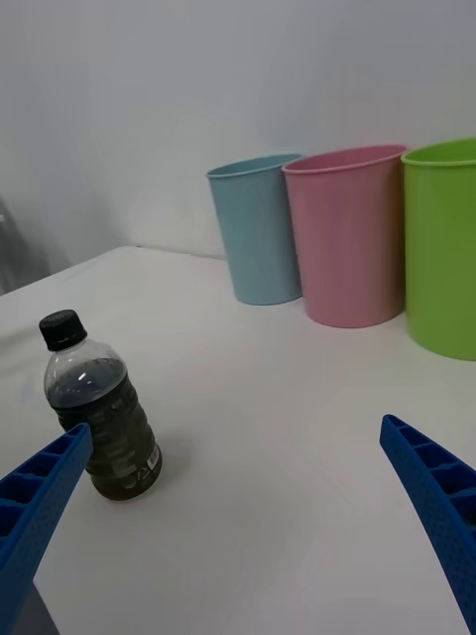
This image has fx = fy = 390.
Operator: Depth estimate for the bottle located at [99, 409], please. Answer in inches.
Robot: 12.4 inches
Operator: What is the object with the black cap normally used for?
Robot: Holding a liquid, such as a drink
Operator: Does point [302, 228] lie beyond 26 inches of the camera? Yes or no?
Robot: no
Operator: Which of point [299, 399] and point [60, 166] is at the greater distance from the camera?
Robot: point [60, 166]
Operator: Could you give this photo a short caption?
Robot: A bottle of dark liquid stands on a white surface near three colourful bins.
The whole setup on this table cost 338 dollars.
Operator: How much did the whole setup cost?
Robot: The whole setup cost 338 dollars.
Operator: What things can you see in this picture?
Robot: I can see a black-capped bottle of dark liquid, a light blue bin, a pink bin, a green bin and two blue gripper fingers on a white surface.
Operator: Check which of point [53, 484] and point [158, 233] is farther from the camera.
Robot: point [158, 233]
